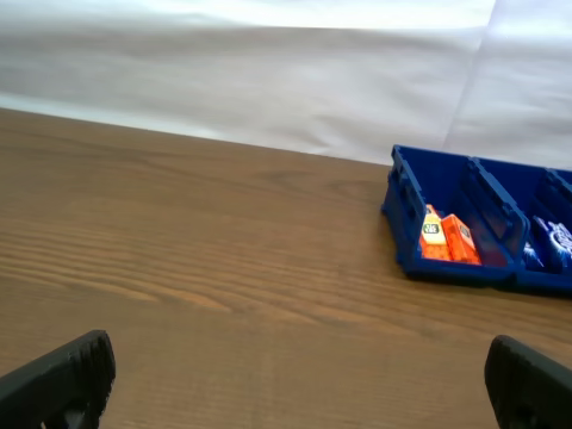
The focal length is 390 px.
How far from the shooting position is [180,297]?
328 millimetres

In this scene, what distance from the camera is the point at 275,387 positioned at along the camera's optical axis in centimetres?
26.8

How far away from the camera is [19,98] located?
0.609 metres

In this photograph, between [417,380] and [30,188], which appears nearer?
[417,380]

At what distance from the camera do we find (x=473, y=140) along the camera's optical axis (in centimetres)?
57.2

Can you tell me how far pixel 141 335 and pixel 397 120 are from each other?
449 millimetres

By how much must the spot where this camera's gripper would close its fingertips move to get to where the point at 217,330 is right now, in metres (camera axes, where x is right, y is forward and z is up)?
(-0.055, 0.207, -0.055)

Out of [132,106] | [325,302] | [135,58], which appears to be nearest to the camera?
[325,302]

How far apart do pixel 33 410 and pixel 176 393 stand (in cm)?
20.0

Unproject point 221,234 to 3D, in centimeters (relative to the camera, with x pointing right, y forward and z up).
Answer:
(-6.8, 40.9, -2.1)

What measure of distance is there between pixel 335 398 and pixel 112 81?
1.775 ft

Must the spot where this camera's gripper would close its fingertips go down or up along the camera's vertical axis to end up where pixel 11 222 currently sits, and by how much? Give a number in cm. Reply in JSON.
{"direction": "up", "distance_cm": 2.8}

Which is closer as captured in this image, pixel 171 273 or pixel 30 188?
pixel 171 273

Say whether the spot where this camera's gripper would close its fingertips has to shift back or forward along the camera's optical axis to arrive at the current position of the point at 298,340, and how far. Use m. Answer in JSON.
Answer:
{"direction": "forward", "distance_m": 0.208}

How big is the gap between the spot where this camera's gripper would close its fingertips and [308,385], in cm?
19.6

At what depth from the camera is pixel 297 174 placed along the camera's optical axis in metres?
0.550

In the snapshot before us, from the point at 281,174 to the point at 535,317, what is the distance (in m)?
0.342

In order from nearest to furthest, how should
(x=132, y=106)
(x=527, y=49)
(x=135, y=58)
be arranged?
(x=527, y=49) → (x=135, y=58) → (x=132, y=106)

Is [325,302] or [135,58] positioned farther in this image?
[135,58]

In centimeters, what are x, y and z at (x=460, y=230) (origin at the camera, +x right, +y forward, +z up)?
(18.4, 40.2, -1.7)

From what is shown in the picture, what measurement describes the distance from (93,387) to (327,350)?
0.230m

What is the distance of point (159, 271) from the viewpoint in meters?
0.352

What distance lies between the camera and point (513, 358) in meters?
0.080

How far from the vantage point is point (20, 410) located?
0.072 meters

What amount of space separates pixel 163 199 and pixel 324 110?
0.878 ft

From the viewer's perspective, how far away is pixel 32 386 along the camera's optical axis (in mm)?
75

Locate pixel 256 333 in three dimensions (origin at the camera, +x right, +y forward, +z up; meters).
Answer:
(-0.023, 0.306, -0.094)
